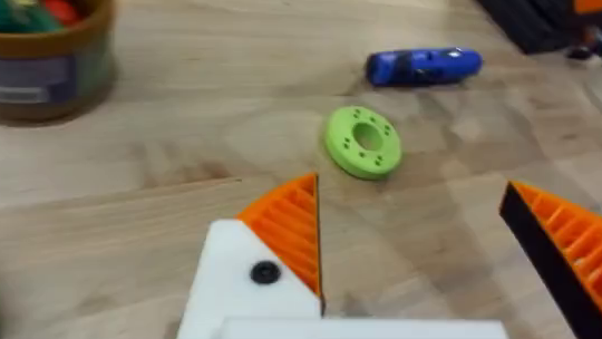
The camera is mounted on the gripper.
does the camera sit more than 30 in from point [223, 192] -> no
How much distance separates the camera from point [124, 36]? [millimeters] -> 418 mm
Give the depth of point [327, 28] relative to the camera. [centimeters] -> 55.5 cm
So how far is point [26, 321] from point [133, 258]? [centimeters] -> 7.3 cm
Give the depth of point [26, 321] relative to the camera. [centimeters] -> 26.7 cm
